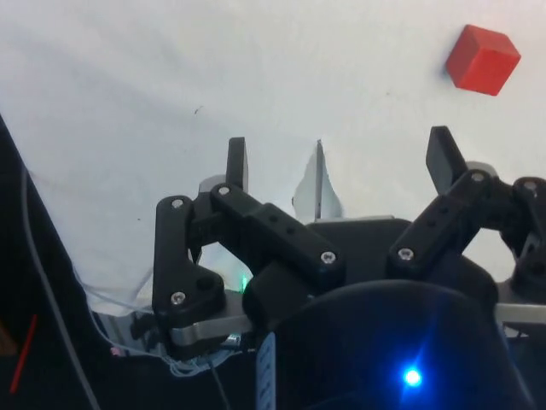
Please verify whether the lens is less than 1.6 metres from the point at (282, 149).
[1] Yes
[2] No
[1] Yes
Measure how far the point at (353, 152) and the point at (197, 125) are from each other.
[1] 0.118 metres
[2] 0.203 metres
[2] 0.203 metres
Looking at this photo, what's the depth of the point at (353, 152)?
[1] 0.348 metres
[2] 0.675 metres
[2] 0.675 metres
What distance is the point at (103, 41) from the camera at?
[1] 0.556 metres
[2] 0.292 metres
[1] 0.556 metres
Determine whether the point at (197, 125) is located at a distance greater than 1 metre from the camera.
[1] Yes
[2] No
[2] No
